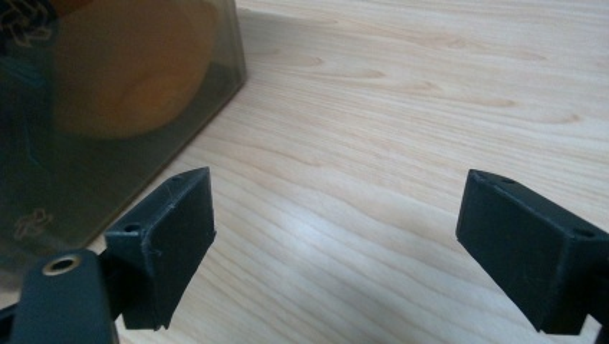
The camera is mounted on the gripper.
Query: Which one is farther, camera-wise: the spot at (468, 154) or the spot at (157, 264)?
Result: spot at (468, 154)
Query: In terms of distance to the camera, which is greater: the spot at (243, 141) or the spot at (249, 255)?
Result: spot at (243, 141)
Query: Estimate the camera's range to the spot at (214, 245). I need it in cm.
Result: 15.2
Query: How far is the spot at (468, 154) to the spot at (243, 141)? I need it in cm.
Result: 13.1
Query: How far is the spot at (570, 202) away from the spot at (214, 245)? I need it in cm.
Result: 17.1
Query: What distance is the spot at (570, 202) from the camera at? I need it in cm.
Result: 14.7
